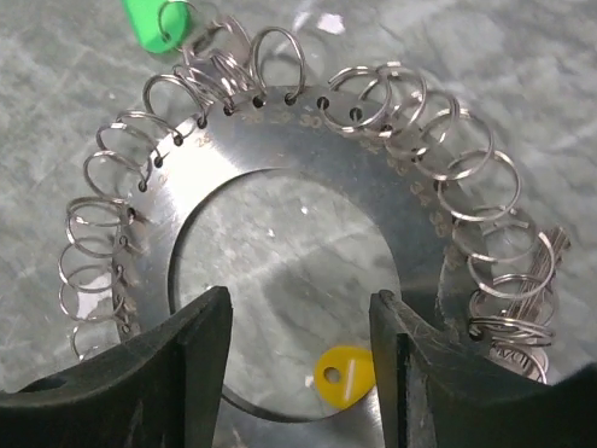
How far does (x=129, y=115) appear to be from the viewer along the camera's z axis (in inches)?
7.18

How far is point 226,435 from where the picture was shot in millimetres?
172

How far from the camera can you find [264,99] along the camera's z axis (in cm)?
16.2

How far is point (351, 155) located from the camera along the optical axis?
0.152m

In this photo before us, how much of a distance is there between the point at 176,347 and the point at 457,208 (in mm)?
90

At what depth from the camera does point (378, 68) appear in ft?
0.486

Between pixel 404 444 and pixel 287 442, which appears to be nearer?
pixel 404 444

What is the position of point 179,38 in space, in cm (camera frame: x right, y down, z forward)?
(-4.2, -6.5, 16.9)

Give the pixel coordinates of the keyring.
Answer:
(275,143)

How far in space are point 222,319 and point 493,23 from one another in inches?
4.54

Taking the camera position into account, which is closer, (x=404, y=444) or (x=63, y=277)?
(x=404, y=444)

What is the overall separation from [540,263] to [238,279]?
3.88 inches

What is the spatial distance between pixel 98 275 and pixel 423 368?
15.2 centimetres

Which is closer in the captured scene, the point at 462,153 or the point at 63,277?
the point at 462,153

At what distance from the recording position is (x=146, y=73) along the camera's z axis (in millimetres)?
179

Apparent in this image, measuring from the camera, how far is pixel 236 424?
171 mm

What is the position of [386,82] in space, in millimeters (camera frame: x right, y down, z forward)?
(27, -44, 147)

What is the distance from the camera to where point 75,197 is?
0.195 meters
